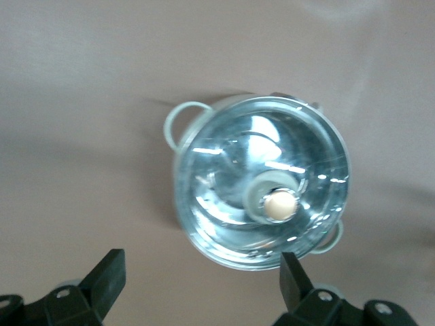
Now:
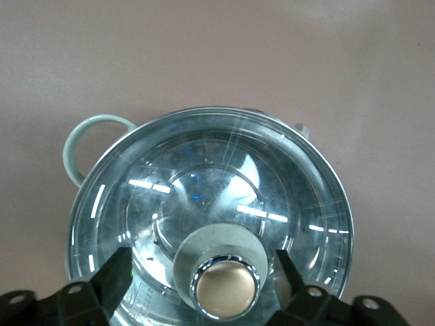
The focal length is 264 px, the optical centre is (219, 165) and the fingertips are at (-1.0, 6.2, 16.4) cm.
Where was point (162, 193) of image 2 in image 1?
[217, 154]
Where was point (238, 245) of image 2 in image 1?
[282, 182]
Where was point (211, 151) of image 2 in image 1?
[248, 123]
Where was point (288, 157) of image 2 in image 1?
[307, 127]
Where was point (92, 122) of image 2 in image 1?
[184, 107]
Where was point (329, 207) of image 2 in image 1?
[334, 161]
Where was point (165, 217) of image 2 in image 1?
[217, 171]
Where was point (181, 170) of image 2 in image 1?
[229, 137]
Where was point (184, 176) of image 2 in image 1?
[229, 142]
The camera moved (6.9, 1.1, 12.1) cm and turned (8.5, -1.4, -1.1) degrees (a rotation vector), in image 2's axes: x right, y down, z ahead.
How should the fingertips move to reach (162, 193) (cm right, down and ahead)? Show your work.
In image 1: (217, 154)
Lens distortion: small
With the camera's turn undone = (217, 154) rotated by (-8.5, 1.4, 1.1) degrees = (223, 193)
Parallax in x = 223 − 162 = 61 px
Pixels from centre = 223 − 219 = 4 px
Depth = (focal length × move right − pixels from centre × move ahead) / parallax = (264 × 6.9 − 4 × 12.1) / 61 = (1821.6 − 48.4) / 61 = 1773.2 / 61 = 29.1 cm
Right of the camera = (x − centre x) × depth / focal length = (162 − 219) × 29.1 / 264 = -6.3 cm
Down from the camera = (y − centre y) × depth / focal length = (193 − 165) × 29.1 / 264 = 3.1 cm
Offset = (right, down, depth) − fingertips = (-6.3, 3.1, 29.1) − (-1.0, 6.2, 16.4) = (-5.3, -3.1, 12.7) cm
Would closing now pinch that exact spot? no
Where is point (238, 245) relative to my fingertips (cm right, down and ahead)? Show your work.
In image 1: (282, 182)
Lens distortion: small
With the camera's turn undone = (282, 182) rotated by (-8.5, 1.4, 1.1) degrees = (290, 224)
Parallax in x = 290 − 238 = 52 px
Pixels from centre = 290 − 219 = 71 px
Depth = (focal length × move right − pixels from centre × move ahead) / parallax = (264 × 6.9 − 71 × 12.1) / 52 = (1821.6 − 859.1) / 52 = 962.5 / 52 = 18.5 cm
Right of the camera = (x − centre x) × depth / focal length = (238 − 219) × 18.5 / 264 = 1.3 cm
Down from the camera = (y − centre y) × depth / focal length = (245 − 165) × 18.5 / 264 = 5.6 cm
Offset = (right, down, depth) − fingertips = (1.3, 5.6, 18.5) − (-1.0, 6.2, 16.4) = (2.3, -0.6, 2.1) cm
Would closing now pinch that exact spot? no
